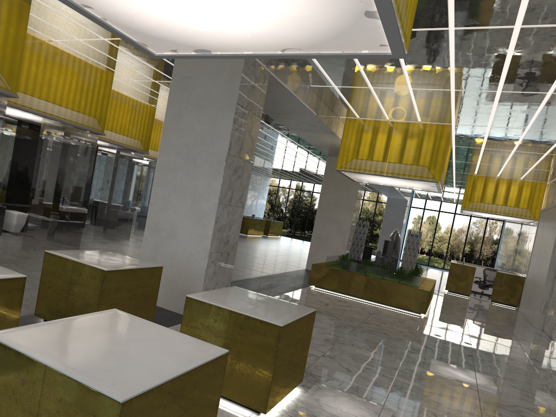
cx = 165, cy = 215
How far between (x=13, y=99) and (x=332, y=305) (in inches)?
417

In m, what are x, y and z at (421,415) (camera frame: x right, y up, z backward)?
(3.52, -2.76, -6.39)

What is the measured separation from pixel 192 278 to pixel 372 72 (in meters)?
6.24

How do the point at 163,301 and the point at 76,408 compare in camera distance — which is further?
the point at 163,301

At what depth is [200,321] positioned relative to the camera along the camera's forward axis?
5807 millimetres

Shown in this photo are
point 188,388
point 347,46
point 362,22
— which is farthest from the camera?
point 347,46

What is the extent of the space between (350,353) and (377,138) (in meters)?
8.63

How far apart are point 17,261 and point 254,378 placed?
26.1ft

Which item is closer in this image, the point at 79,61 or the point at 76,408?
the point at 76,408

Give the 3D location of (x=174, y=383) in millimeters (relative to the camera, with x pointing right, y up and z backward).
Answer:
(60, -1176, -3253)

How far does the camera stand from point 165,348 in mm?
3758

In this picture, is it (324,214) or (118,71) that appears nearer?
(118,71)

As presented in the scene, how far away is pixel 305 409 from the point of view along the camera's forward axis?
19.3 feet

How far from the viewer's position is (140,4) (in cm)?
450

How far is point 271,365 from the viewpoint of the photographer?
209 inches

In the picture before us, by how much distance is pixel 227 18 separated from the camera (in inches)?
175

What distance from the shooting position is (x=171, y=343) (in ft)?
12.8

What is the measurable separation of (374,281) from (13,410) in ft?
46.9

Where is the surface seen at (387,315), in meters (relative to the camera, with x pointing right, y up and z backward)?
(6.53, -2.93, -13.62)

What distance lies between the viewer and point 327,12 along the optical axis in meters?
3.93

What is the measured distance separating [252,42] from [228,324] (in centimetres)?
324

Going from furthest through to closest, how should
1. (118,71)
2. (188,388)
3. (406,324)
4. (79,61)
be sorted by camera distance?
1. (118,71)
2. (79,61)
3. (406,324)
4. (188,388)

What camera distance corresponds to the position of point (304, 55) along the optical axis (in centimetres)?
502
